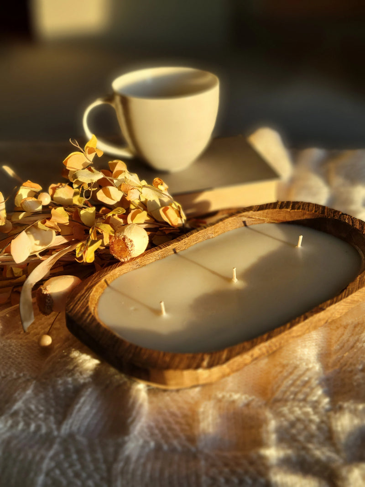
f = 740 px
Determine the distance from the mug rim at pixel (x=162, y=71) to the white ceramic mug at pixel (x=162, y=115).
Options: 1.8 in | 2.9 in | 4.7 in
2.9 in
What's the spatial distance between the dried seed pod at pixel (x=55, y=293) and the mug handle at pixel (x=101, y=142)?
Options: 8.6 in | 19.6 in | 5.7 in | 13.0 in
8.6 in
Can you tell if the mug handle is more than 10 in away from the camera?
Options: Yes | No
Yes
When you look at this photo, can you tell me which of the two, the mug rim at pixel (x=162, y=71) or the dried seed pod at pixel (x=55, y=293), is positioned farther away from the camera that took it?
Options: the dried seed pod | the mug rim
the mug rim
